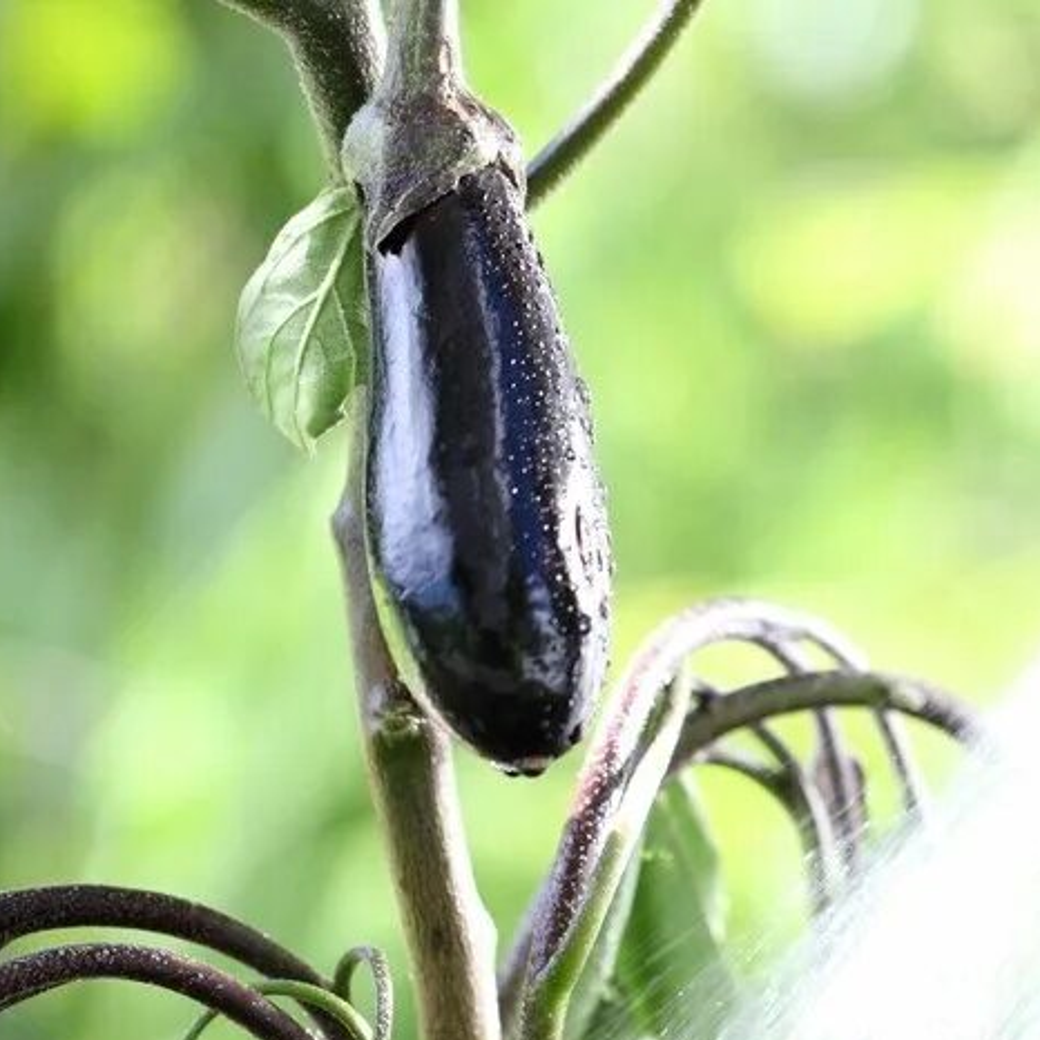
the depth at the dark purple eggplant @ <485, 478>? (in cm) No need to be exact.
55 cm from the camera.
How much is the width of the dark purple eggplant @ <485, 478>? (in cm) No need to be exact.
About 3 cm.
